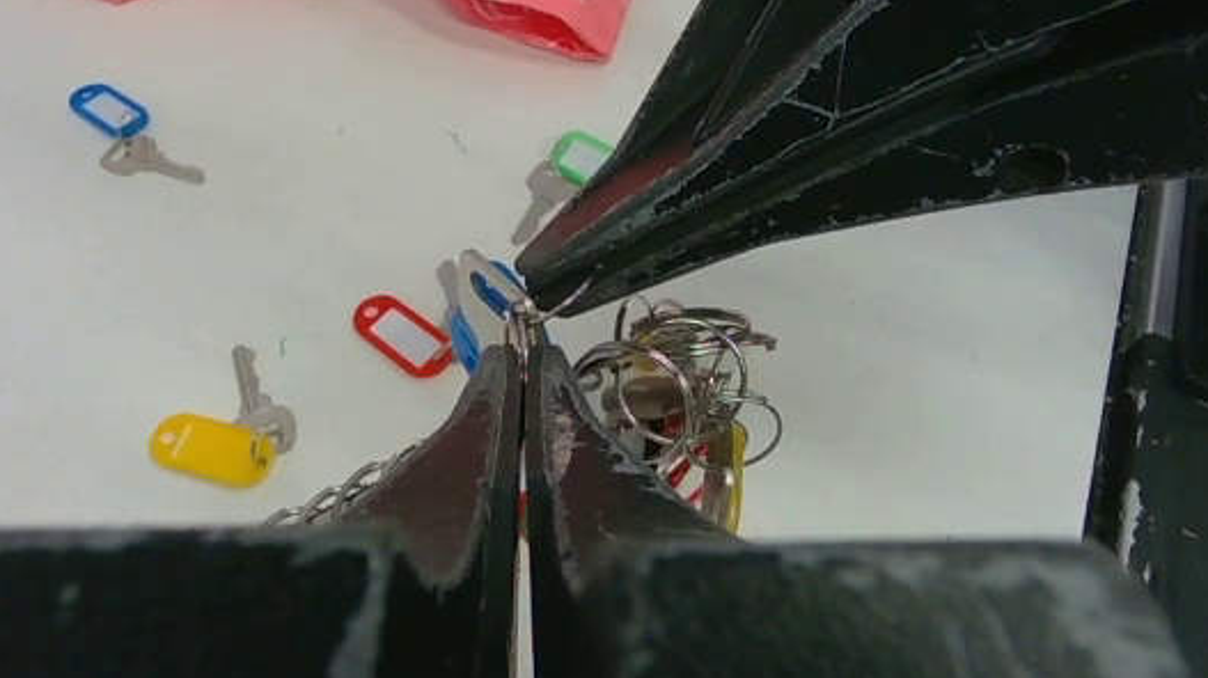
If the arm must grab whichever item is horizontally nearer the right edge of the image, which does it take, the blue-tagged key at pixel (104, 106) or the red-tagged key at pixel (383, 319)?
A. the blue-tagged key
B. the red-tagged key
B. the red-tagged key
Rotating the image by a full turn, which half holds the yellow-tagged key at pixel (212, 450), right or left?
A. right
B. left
B. left
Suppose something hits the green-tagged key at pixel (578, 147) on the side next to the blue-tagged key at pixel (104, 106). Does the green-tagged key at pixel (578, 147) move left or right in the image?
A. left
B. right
B. right
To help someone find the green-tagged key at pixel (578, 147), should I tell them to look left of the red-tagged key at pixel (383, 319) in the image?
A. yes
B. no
B. no
